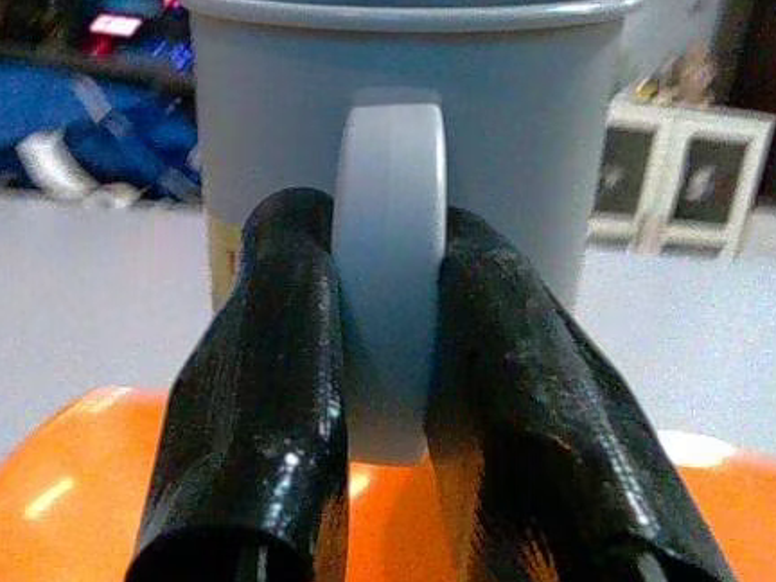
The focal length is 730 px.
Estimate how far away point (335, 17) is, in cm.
9.5
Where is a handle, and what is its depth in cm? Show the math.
Position in the image: (390, 207)
Endpoints: (341, 274), (438, 279)
Span in the image = sqrt((438 - 341)**2 + (279 - 274)**2) = 97 px
Actual span ~ 1.0 cm
Depth = focal length * actual span / span in the image = 730 * 1.0 / 97 = 7.5 cm
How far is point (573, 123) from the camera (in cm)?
11.6
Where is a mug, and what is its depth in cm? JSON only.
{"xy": [403, 90], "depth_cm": 9.9}
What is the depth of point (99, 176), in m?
0.852
